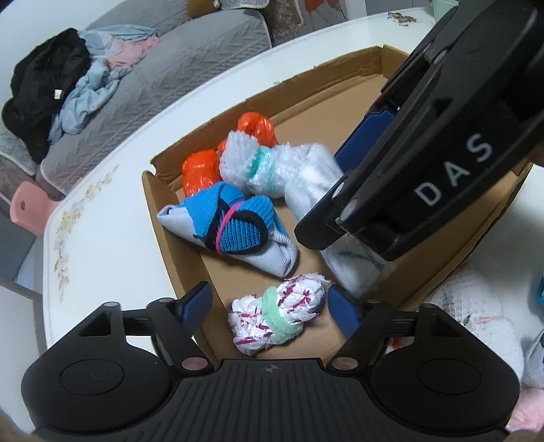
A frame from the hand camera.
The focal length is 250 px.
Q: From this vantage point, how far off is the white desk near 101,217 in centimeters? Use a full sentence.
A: From the lens, the white desk near 101,217 is about 27.5 centimeters away.
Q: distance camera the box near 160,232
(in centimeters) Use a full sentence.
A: From the viewpoint of this photo, the box near 160,232 is 17.0 centimeters away.
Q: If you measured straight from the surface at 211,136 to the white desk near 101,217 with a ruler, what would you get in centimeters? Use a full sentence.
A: The estimated distance from the white desk near 101,217 to the surface at 211,136 is 18.8 centimeters.
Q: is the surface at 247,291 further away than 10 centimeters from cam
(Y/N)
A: Y
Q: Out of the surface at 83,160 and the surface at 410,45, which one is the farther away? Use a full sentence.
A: Of the surface at 83,160 and the surface at 410,45, the one sitting further away is the surface at 83,160.
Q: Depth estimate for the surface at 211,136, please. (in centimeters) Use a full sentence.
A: The camera depth at the surface at 211,136 is 23.1 centimeters.
